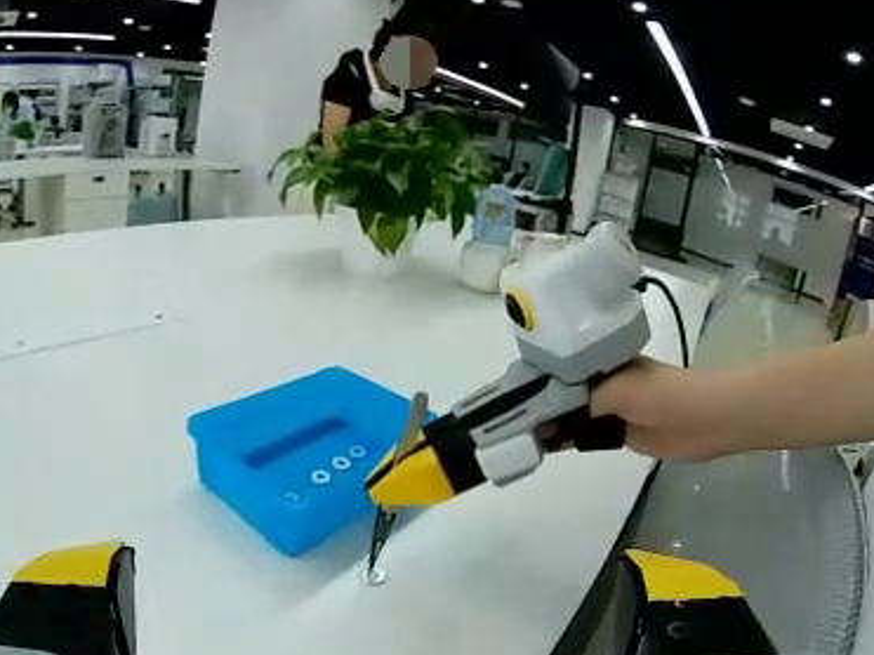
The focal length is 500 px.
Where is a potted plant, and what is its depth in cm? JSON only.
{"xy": [408, 173], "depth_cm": 82.5}
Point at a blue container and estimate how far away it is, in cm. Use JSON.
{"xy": [288, 451], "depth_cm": 39.8}
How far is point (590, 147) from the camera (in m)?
5.780
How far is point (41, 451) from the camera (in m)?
0.332
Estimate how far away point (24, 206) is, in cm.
380.4
